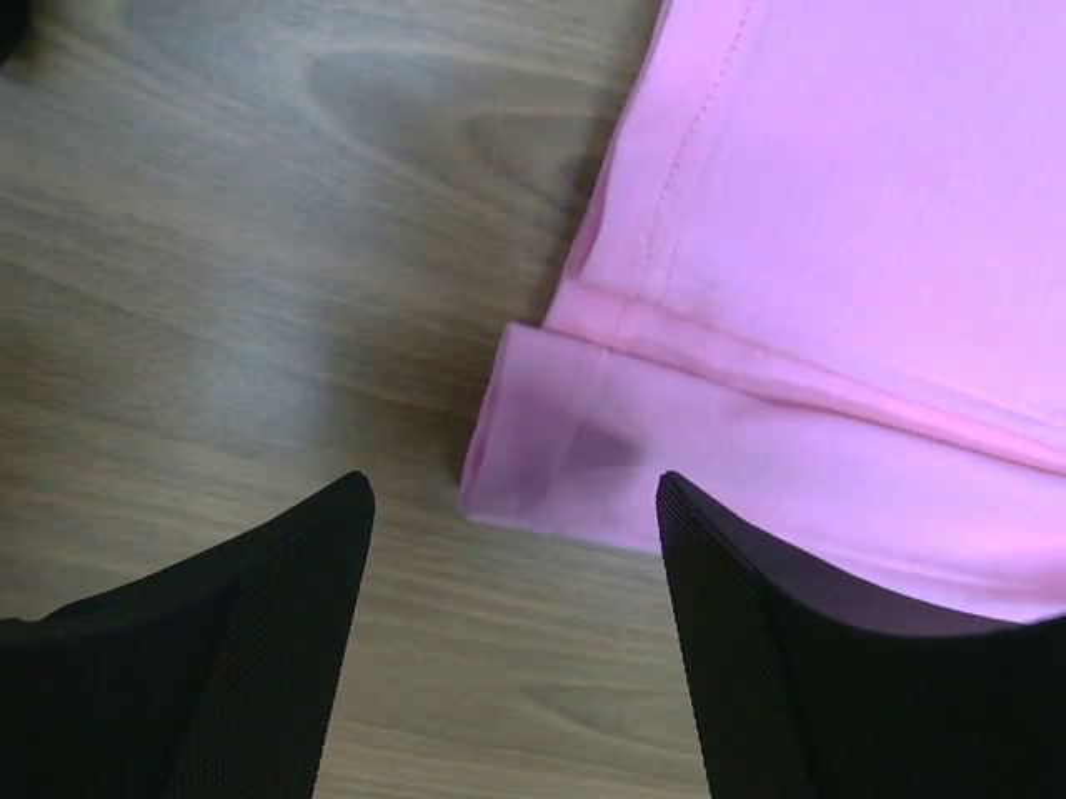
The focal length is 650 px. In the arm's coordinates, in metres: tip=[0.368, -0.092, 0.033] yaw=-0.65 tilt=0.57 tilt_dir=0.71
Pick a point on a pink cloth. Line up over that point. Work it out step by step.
Pink cloth: at (808, 312)
Going straight down, the gripper lands at: (508, 460)
Offset right in the image ≈ 0.078 m
Offset up in the image ≈ 0.033 m
Image right, in the arm's axes = (cos(yaw), sin(yaw)) = (cos(-0.65), sin(-0.65)) = (0.796, -0.605)
Image up, in the arm's axes = (-sin(yaw), cos(yaw)) = (0.605, 0.796)
Move = offset right · image right + offset up · image up = 0.078 · (0.796, -0.605) + 0.033 · (0.605, 0.796) = (0.082, -0.021) m
Target = tip + move = (0.368, -0.092) + (0.082, -0.021) = (0.450, -0.113) m
Length of the move = √(0.082² + (-0.021)²) = 0.085 m
Lined up before moving (within 0.02 m)? 0.085 ≥ 0.02, so no
